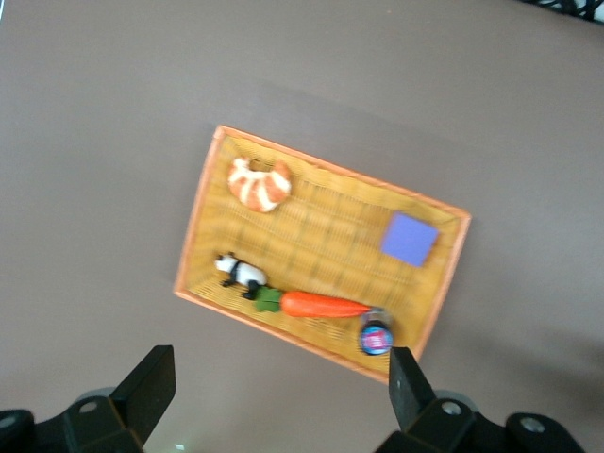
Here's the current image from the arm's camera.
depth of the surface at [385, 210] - 22.9 in
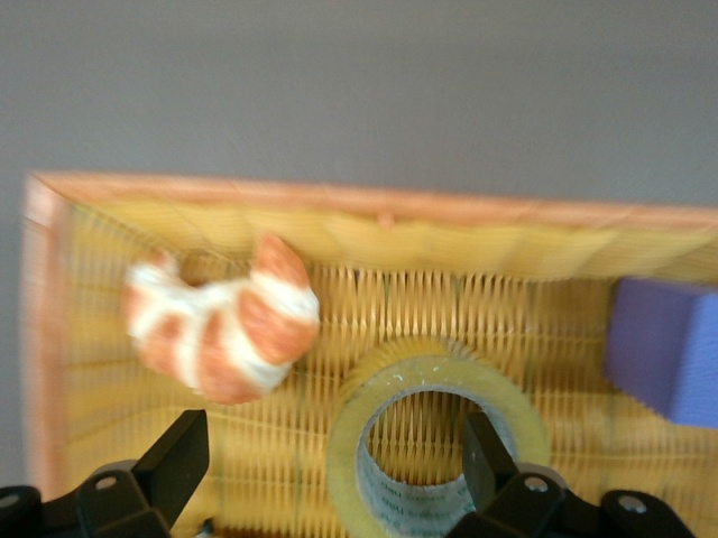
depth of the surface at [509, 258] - 9.0 in
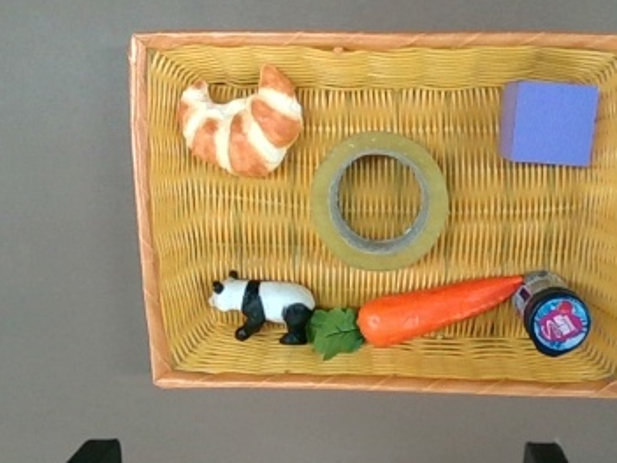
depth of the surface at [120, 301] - 24.8 in
